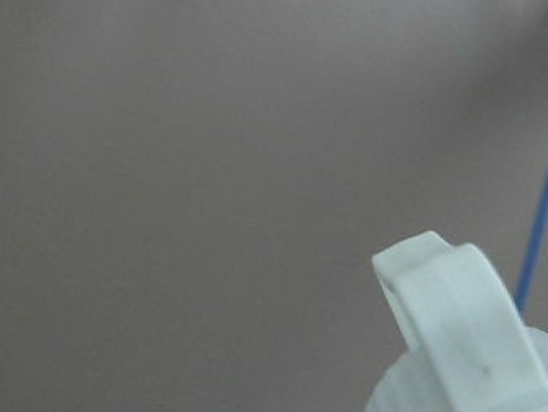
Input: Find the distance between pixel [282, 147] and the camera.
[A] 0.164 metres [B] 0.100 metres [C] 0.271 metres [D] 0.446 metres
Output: D
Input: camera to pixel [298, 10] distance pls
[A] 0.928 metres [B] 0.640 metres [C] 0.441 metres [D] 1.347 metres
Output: C
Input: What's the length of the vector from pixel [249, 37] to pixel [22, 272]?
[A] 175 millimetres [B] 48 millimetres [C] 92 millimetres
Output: A
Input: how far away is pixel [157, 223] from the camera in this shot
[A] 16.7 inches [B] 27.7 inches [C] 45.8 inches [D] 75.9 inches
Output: A
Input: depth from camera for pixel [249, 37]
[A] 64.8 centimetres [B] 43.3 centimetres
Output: B
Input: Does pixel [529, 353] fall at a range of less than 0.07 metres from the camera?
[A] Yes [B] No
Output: B
